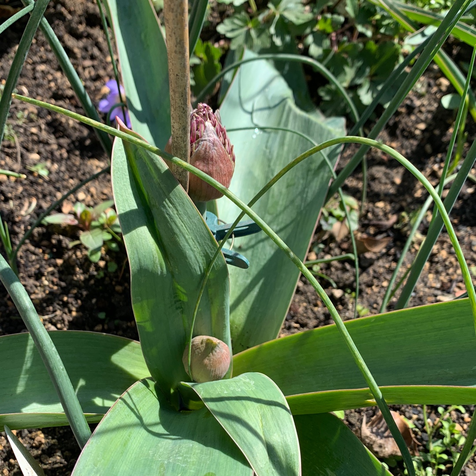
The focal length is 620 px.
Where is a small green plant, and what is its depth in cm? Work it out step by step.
Position in the image: (91, 226)
Edge pixels: (50, 215), (120, 239)
Size in pixels = sqrt((120 - 50)^2 + (239 - 215)^2) = 74 px
True size: about 8.1 cm
Distance from the camera = focal length * true size / size in pixels = 620 * 8.1 / 74 = 67.9 cm
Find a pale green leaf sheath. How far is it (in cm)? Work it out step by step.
Position in the image: (166, 263)
Edge pixels: (138, 147), (187, 379)
Size in pixels = sqrt((187 - 138)^2 + (379 - 147)^2) = 237 px
True size: about 18.6 cm
Distance from the camera = focal length * true size / size in pixels = 620 * 18.6 / 237 = 48.7 cm
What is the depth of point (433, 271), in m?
0.764
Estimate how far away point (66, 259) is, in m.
0.688
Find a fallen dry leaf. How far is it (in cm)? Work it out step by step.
Position in the image: (384, 436)
Edge pixels: (360, 429), (416, 442)
Size in pixels = sqrt((416 - 360)^2 + (442 - 429)^2) = 57 px
True size: about 5.8 cm
Distance from the camera = focal length * true size / size in pixels = 620 * 5.8 / 57 = 63.1 cm
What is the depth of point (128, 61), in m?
0.583
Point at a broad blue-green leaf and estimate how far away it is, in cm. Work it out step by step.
Position in the image: (280, 201)
Edge pixels: (261, 341), (277, 72)
Size in pixels = sqrt((277 - 261)^2 + (341 - 72)^2) = 269 px
True size: about 28.3 cm
Distance from the camera = focal length * true size / size in pixels = 620 * 28.3 / 269 = 65.2 cm
